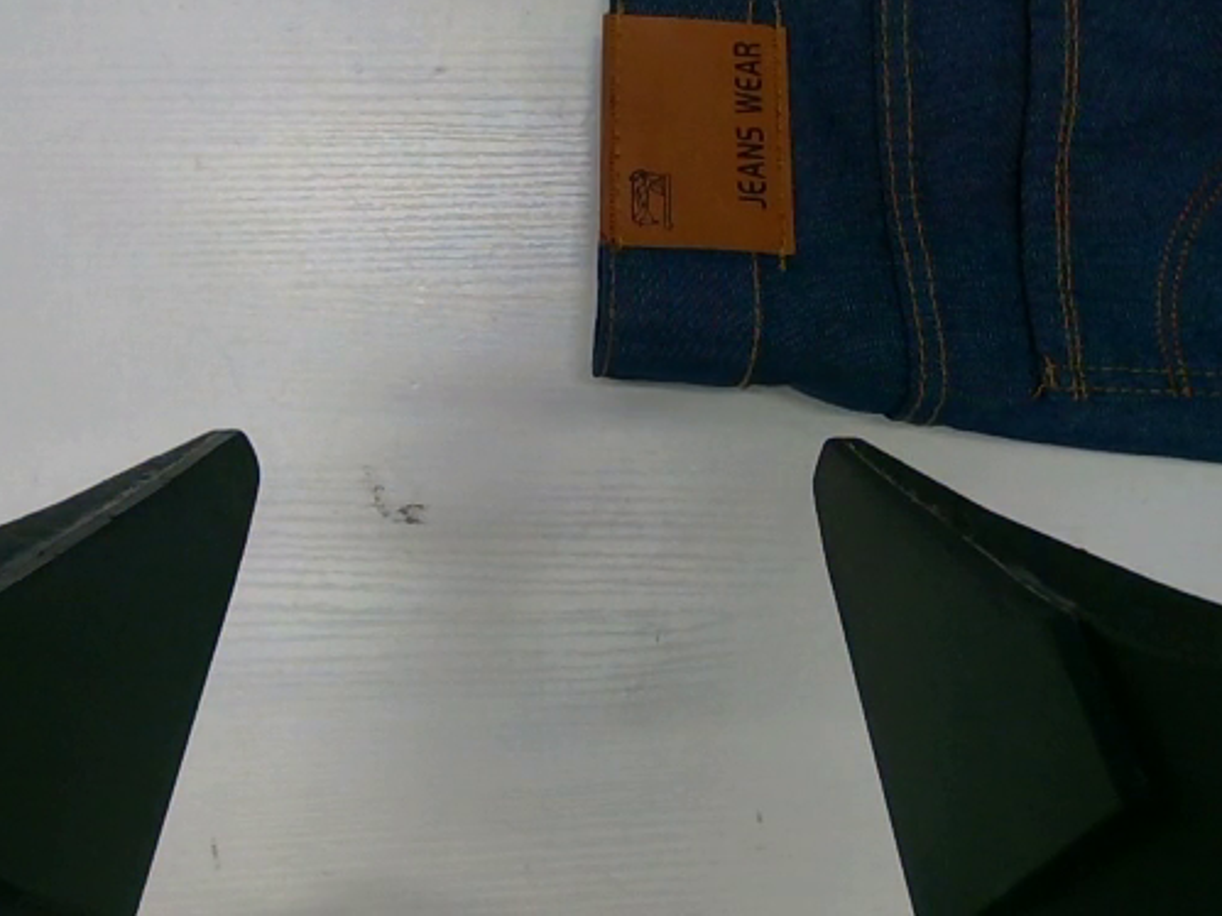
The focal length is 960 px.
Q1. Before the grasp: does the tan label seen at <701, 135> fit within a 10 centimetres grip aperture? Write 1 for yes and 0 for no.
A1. 1

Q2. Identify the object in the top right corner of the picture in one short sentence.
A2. It is a pair of dark blue jeans.

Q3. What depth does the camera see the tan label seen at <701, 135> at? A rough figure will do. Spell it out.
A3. Twenty-six centimetres.

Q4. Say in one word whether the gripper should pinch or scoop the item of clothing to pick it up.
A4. Pinch

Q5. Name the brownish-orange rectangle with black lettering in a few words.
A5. a jeans waistband patch

